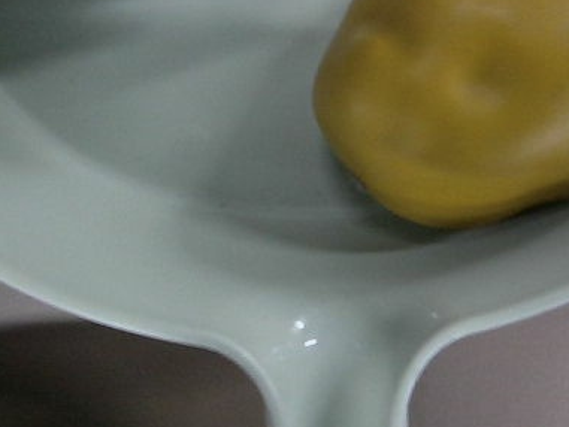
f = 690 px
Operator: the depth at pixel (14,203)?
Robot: 15.5 cm
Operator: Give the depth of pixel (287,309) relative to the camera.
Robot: 15.4 cm
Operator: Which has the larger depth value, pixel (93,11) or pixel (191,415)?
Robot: pixel (191,415)
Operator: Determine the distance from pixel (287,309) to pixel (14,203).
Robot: 6.5 cm
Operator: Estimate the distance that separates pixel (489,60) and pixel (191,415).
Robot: 15.2 cm
